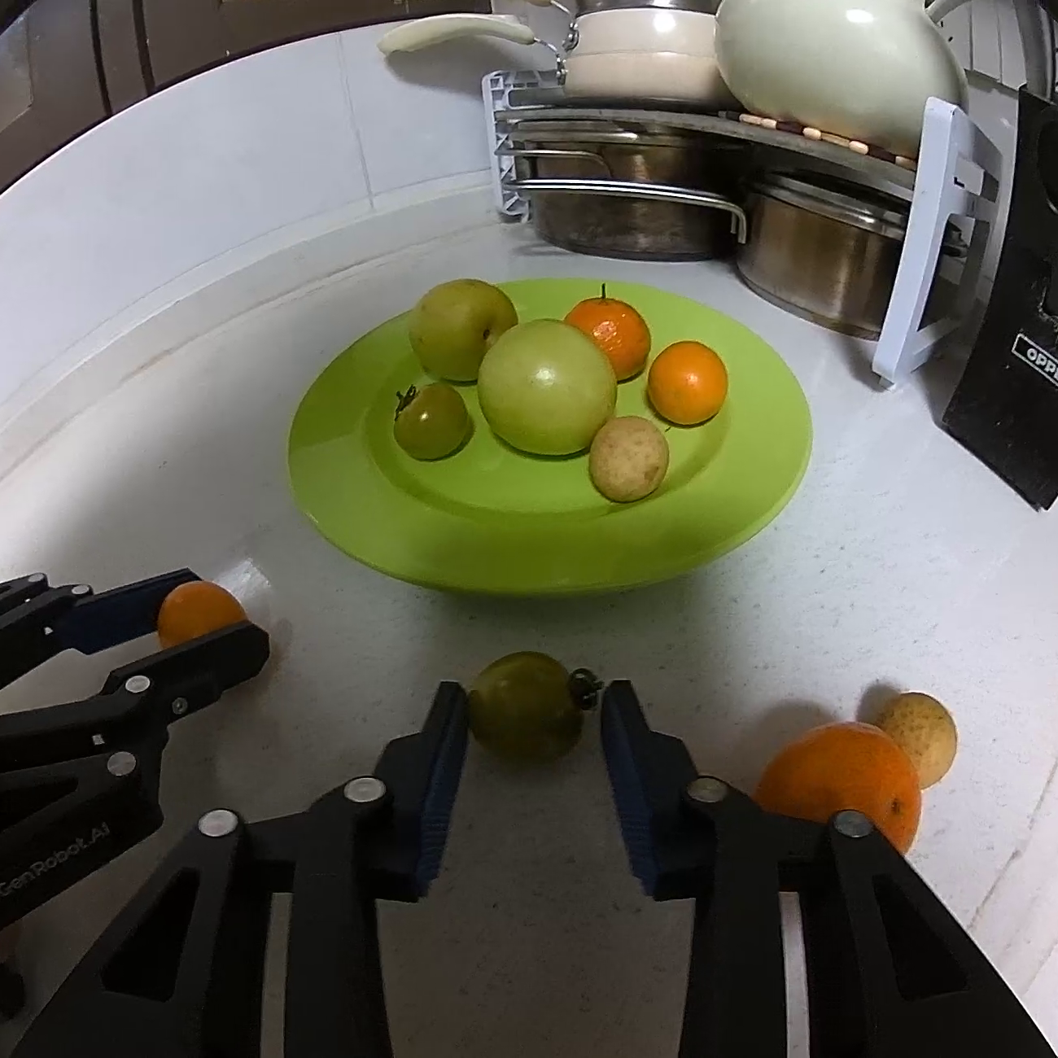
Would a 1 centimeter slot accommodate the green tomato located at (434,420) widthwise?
no
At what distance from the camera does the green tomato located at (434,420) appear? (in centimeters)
about 17.4 centimeters
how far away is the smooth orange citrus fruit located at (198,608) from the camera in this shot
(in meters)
about 0.128 meters
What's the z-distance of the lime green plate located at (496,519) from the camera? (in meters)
about 0.163 meters
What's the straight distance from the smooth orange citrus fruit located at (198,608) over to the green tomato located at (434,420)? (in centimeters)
about 10.4 centimeters
